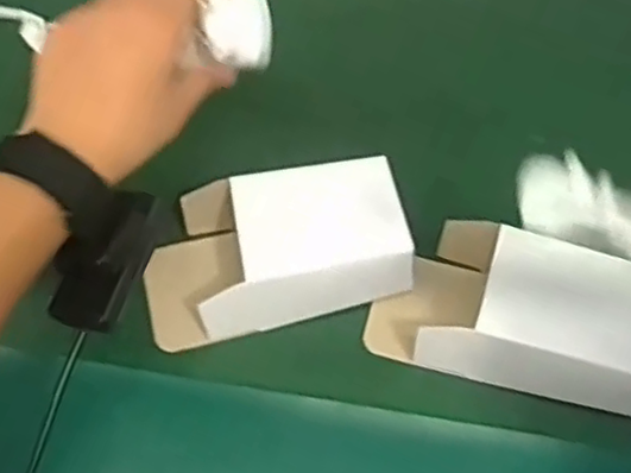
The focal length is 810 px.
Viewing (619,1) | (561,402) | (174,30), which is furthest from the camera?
(619,1)

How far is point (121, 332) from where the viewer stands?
1.510ft

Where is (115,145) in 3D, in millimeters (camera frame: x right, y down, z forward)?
(-91, -42, 367)

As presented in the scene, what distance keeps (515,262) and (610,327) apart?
56mm

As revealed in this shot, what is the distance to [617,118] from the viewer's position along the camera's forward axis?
29.73 inches

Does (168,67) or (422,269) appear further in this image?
(422,269)

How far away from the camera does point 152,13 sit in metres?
0.379

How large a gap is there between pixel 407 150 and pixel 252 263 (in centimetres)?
44.8

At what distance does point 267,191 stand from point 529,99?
0.444 meters

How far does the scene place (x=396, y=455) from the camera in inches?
17.83

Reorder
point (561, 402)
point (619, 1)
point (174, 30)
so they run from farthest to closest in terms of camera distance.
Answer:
point (619, 1)
point (561, 402)
point (174, 30)

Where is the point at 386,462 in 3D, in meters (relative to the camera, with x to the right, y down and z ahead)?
(0.040, 0.126, 0.456)

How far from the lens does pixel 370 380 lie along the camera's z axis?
0.459 meters

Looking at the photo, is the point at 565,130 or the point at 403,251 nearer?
the point at 403,251

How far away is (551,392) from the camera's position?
1.367ft

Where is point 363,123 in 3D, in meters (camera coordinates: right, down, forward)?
(0.049, -0.117, 0.831)

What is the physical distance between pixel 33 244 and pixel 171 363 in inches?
6.11

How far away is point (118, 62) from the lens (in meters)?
0.371

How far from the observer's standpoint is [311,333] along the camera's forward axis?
18.43 inches

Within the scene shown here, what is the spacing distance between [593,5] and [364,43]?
0.217 m

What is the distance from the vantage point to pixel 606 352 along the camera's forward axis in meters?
0.401

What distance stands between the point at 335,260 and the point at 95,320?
122mm

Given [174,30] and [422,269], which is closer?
[174,30]
